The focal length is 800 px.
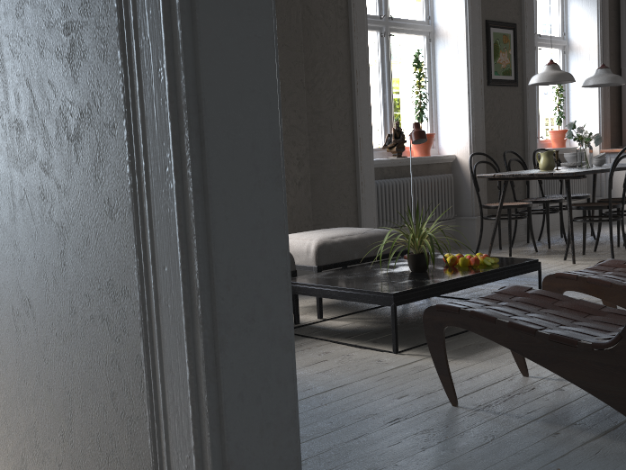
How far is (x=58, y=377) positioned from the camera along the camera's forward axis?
1857mm

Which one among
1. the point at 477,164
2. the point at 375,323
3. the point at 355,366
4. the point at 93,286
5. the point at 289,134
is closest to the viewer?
the point at 93,286

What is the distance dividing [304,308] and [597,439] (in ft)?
8.79

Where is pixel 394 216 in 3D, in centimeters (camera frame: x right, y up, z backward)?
(71, 16, -699)

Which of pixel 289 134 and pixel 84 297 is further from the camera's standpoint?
pixel 289 134

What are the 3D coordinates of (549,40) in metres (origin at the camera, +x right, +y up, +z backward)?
(2.69, 2.20, -9.11)

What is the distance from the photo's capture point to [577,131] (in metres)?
6.77

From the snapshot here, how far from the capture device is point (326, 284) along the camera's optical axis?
13.6 feet

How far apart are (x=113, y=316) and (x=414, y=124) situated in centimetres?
344

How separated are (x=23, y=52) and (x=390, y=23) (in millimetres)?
5802

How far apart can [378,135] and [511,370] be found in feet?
30.7

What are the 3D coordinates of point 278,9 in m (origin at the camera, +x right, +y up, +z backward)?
(-0.24, 1.57, -5.58)

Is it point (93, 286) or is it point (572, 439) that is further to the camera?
point (572, 439)

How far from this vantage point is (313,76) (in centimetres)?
610

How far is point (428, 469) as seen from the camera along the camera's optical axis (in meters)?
2.40

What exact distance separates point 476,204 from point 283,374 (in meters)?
6.33

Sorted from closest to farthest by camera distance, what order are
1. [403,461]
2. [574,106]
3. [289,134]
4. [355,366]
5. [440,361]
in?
[403,461] → [440,361] → [355,366] → [289,134] → [574,106]

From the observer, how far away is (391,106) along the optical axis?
23.9 feet

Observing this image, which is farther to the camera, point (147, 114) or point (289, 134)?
point (289, 134)

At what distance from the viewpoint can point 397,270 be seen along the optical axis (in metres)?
4.50

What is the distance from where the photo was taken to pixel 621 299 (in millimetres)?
3366

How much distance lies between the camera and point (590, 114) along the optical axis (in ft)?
30.4

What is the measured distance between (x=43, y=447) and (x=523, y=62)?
7093 millimetres
